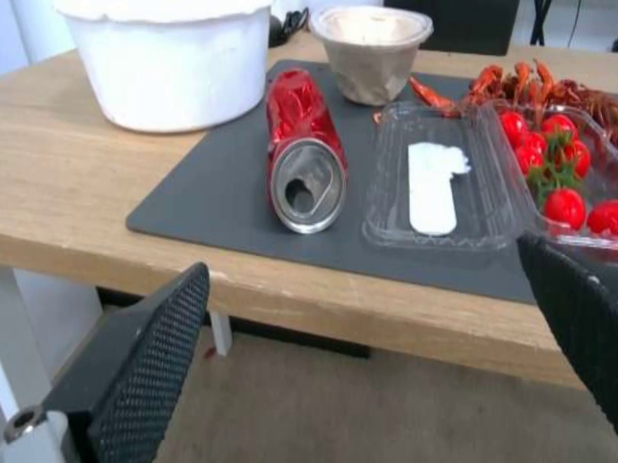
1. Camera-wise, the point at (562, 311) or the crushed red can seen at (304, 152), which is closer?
the point at (562, 311)
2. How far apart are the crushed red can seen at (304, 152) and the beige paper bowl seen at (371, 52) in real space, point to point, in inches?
6.9 in
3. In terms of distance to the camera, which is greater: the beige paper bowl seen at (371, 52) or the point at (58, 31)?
the point at (58, 31)
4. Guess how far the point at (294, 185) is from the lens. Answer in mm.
272 mm
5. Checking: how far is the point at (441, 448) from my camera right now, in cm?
96.8 cm
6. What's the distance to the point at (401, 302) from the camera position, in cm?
22.8 cm
